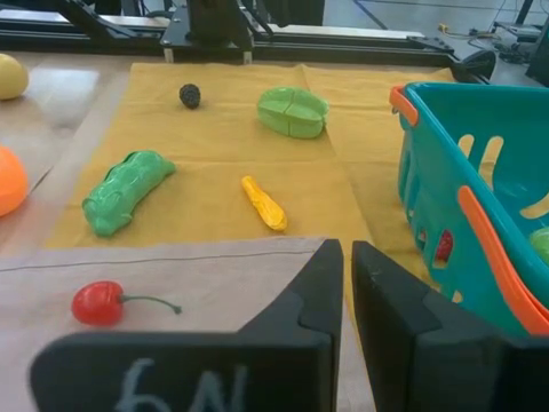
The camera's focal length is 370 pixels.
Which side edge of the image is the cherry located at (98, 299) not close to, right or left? right
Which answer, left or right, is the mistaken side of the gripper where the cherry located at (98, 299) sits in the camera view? right
